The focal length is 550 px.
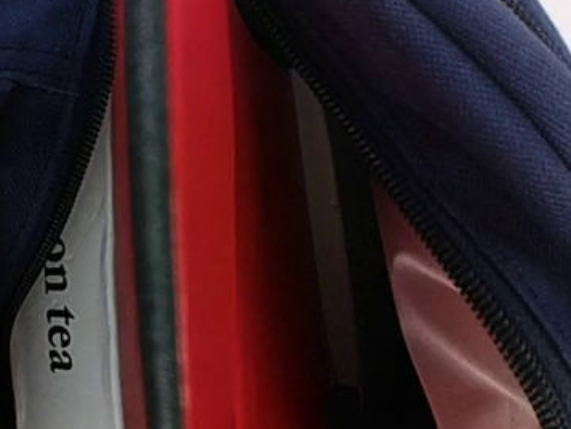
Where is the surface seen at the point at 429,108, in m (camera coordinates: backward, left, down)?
(-0.085, -0.023, -0.017)

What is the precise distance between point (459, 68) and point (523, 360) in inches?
1.88

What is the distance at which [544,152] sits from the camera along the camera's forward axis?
8.0 centimetres

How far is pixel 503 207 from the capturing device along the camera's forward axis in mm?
83

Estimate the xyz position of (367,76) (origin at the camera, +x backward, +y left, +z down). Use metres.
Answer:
(-0.088, -0.014, -0.023)

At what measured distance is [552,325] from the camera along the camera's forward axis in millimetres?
79

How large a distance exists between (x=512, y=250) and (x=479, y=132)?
19 millimetres

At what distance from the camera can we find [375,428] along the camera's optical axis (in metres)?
0.18

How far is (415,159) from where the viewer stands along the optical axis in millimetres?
89

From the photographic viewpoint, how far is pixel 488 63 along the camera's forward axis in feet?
0.27

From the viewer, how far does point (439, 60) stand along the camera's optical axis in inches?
3.22

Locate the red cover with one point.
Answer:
[210,224]

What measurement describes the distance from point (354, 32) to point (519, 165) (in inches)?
1.34

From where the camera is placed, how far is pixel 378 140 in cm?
9.2
